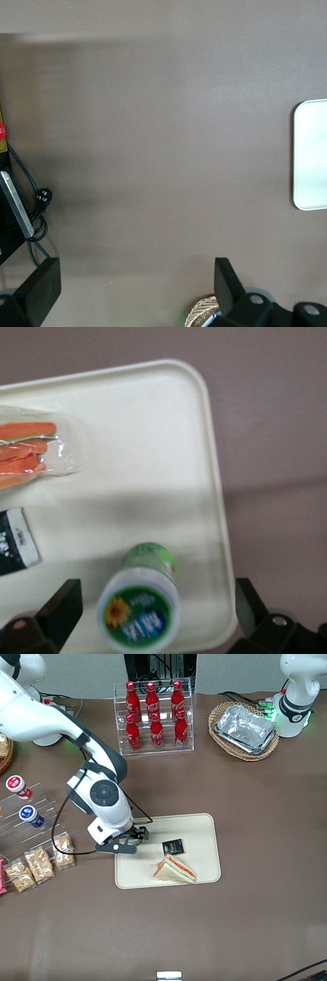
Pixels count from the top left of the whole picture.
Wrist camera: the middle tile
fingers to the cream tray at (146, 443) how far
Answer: 12.9 centimetres
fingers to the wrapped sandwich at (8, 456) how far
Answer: 14.6 centimetres
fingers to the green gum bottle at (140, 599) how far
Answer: 1.8 centimetres
